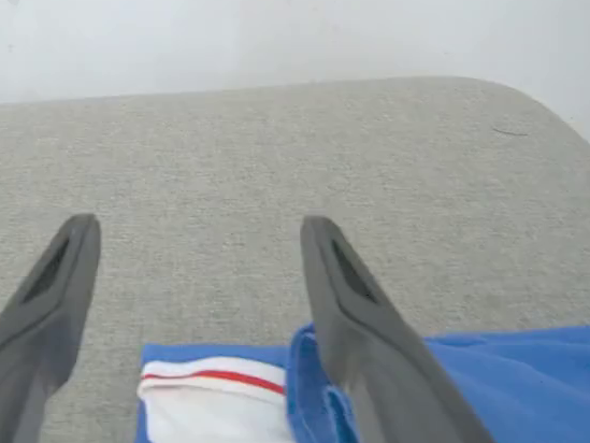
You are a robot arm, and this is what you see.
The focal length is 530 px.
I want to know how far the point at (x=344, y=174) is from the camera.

0.317 metres

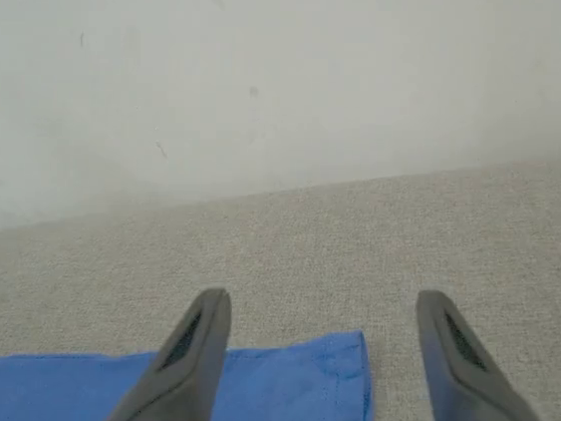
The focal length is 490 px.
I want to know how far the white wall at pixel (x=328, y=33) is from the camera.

0.472 metres

